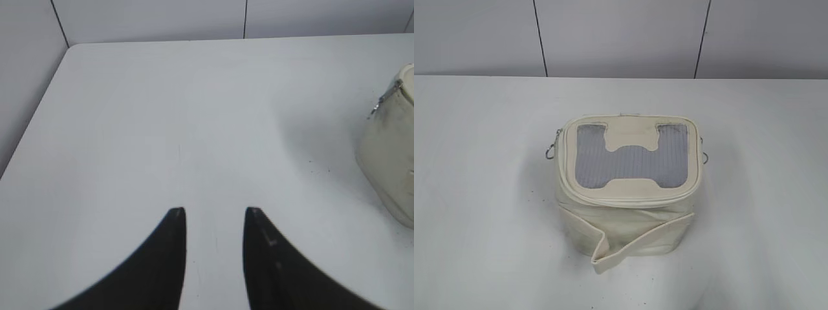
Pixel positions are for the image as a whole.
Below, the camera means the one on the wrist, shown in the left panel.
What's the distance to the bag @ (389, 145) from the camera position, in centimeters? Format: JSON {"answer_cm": 37.6}
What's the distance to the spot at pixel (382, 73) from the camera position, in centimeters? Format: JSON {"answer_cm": 60.1}
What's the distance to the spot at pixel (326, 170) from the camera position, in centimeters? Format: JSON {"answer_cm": 44.8}
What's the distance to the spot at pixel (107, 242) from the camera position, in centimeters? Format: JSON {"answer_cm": 38.0}
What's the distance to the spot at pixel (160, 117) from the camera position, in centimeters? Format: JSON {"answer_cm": 53.2}
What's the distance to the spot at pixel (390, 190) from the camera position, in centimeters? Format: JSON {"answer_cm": 39.3}
